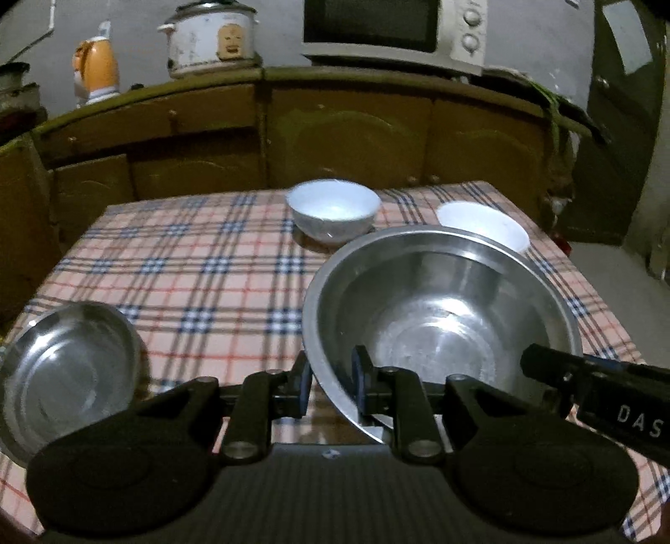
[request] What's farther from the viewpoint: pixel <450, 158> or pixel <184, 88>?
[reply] Farther: pixel <450, 158>
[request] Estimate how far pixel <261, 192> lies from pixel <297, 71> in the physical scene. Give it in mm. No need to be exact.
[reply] Close to 292 mm.
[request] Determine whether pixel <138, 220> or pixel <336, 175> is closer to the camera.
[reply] Going with pixel <138, 220>.
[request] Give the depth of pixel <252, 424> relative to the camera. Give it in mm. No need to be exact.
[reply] Pixel <252, 424> sits about 71 mm away.
